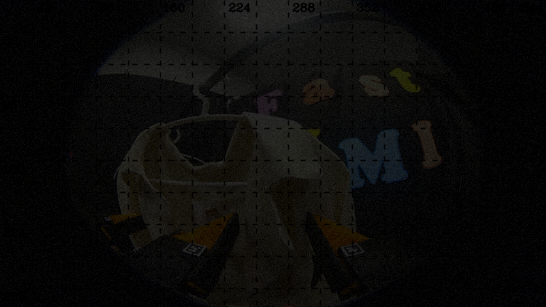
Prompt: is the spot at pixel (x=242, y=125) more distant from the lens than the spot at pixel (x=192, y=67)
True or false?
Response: false

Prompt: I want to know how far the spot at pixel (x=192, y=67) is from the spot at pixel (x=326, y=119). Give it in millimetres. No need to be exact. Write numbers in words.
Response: two thousand three hundred twenty-seven millimetres

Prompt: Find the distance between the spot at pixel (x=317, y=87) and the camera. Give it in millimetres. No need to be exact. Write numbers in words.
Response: eight hundred twenty-four millimetres

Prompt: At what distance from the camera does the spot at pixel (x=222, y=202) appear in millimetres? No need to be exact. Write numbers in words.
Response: one hundred seventy millimetres

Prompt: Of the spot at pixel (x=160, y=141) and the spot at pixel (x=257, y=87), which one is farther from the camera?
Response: the spot at pixel (x=257, y=87)

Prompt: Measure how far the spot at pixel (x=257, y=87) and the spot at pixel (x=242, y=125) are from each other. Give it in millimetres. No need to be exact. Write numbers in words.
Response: two thousand nine hundred twelve millimetres

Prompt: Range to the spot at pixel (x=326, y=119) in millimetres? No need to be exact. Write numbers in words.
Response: seven hundred twenty-eight millimetres

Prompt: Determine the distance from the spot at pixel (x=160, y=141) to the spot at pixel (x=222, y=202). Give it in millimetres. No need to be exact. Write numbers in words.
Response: one hundred thirty-five millimetres

